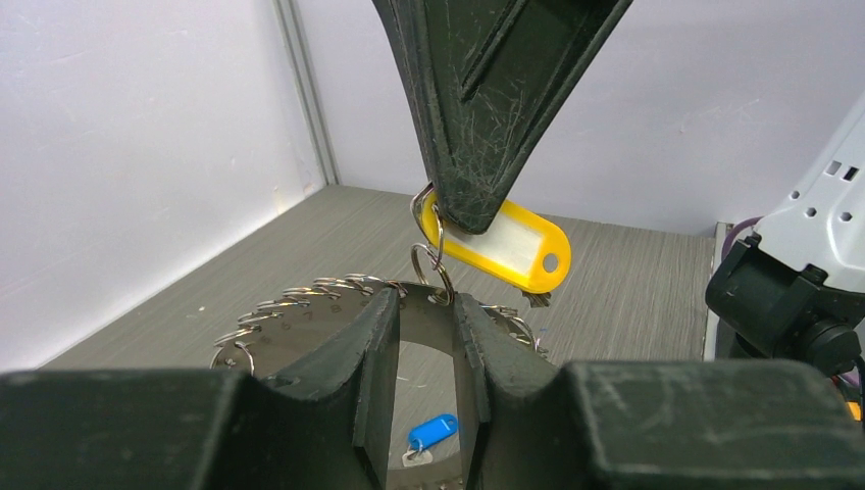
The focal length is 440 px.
<question>If the arm drove the camera straight at either of the blue tag located at <437, 429> or the yellow tag located at <520, 252> at the same speed, which would leave less time to stop before impact?
a: the blue tag
b: the yellow tag</question>
<answer>b</answer>
<question>Would an on-camera flash light the yellow tag located at <520, 252> more strongly than the blue tag located at <437, 429>?
a: yes
b: no</question>
<answer>a</answer>
